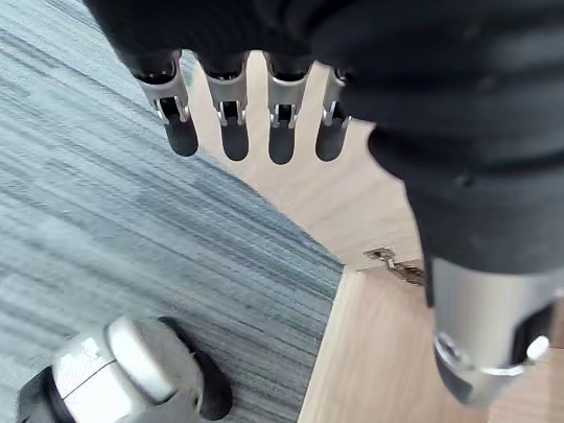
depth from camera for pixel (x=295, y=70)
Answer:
I'd say 128mm.
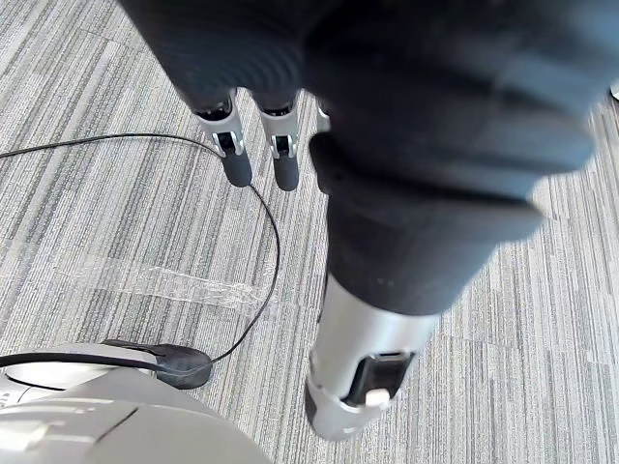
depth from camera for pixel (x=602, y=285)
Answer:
I'd say 1161mm.
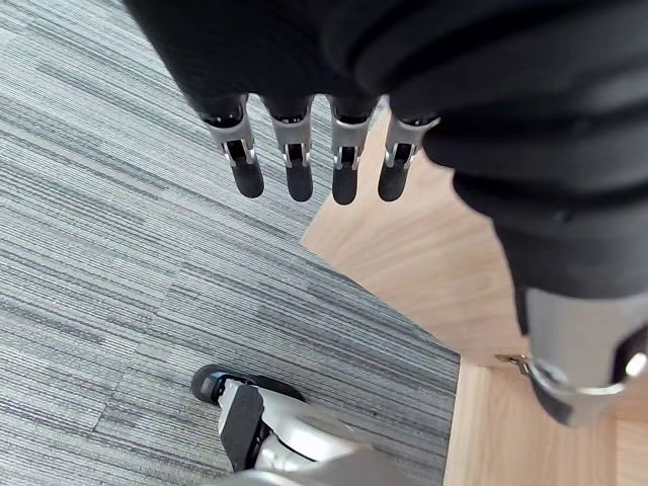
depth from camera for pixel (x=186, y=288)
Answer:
I'd say 547mm.
